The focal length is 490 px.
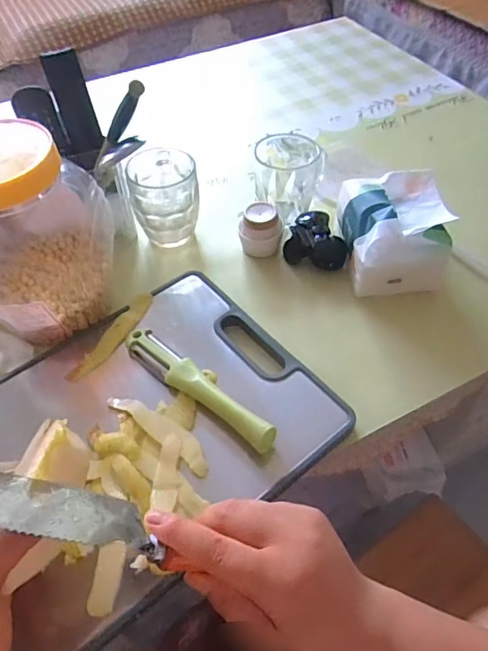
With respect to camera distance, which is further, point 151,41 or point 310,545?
point 151,41

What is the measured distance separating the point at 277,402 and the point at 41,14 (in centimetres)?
129.3

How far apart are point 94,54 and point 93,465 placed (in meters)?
1.23

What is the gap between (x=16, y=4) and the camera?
129.2 cm

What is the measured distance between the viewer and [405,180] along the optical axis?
21.20 inches

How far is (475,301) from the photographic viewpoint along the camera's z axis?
0.52 metres

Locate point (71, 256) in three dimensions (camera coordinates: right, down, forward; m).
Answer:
(-0.176, -0.070, 0.502)

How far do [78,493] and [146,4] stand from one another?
1.35m

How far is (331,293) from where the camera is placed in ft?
1.75

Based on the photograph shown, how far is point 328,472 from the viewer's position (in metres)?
0.46

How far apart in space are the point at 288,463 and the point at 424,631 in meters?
0.15

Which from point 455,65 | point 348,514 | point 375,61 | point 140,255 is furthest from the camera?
point 455,65

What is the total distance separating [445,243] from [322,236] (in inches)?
5.06

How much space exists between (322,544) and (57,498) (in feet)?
0.52

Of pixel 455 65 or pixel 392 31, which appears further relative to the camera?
pixel 392 31

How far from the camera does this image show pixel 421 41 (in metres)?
1.24

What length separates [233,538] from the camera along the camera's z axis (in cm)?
27.6

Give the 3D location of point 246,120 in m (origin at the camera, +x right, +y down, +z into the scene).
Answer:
(0.004, -0.333, 0.800)

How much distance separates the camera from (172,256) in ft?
1.92

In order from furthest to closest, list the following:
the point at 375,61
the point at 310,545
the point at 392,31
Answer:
the point at 392,31 → the point at 375,61 → the point at 310,545

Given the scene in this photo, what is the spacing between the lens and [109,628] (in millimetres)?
332

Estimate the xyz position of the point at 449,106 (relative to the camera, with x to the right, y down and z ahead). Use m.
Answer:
(0.332, -0.354, 0.793)

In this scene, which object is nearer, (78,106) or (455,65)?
(78,106)
